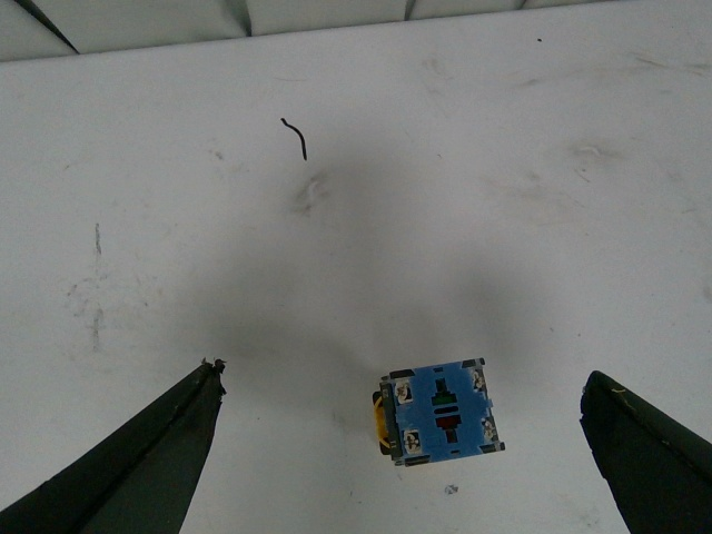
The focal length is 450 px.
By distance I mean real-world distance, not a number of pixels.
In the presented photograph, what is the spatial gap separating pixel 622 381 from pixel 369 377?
12.6 centimetres

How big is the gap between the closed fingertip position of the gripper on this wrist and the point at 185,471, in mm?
48

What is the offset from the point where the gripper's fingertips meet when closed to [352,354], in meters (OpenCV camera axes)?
(-0.011, 0.019, 0.119)

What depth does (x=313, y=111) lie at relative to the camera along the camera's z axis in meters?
0.276

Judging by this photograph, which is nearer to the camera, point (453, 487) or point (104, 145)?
point (453, 487)

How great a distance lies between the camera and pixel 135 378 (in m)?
0.215

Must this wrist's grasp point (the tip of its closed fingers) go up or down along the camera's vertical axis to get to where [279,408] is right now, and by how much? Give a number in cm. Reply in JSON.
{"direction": "down", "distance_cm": 4.3}

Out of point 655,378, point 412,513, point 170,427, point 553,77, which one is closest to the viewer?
point 170,427

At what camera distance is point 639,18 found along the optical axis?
0.311 meters

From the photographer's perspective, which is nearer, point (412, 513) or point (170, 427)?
point (170, 427)

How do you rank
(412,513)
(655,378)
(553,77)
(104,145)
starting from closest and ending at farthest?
(412,513) → (655,378) → (104,145) → (553,77)

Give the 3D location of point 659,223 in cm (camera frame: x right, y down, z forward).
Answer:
(17.3, -2.9, 25.1)

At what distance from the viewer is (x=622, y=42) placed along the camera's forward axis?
0.991ft

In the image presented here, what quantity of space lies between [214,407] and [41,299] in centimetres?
18.9

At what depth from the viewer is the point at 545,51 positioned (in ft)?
0.977

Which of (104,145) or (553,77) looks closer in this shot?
(104,145)

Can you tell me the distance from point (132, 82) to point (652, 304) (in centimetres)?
33.5

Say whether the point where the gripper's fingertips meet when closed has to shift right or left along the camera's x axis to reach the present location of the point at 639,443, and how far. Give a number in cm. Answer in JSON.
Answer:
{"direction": "right", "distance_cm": 4.3}

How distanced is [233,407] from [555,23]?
32.5 cm

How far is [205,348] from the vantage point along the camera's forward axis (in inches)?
8.71

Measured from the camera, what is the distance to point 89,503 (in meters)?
0.061

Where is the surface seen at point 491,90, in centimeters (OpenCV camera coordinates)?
(8.7, -11.8, 28.5)

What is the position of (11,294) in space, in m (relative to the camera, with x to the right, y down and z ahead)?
(-0.181, 0.011, 0.231)

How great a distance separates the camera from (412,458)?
137 mm

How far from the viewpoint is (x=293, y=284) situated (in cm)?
23.4

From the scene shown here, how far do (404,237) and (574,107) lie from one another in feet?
0.480

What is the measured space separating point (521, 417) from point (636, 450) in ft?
0.447
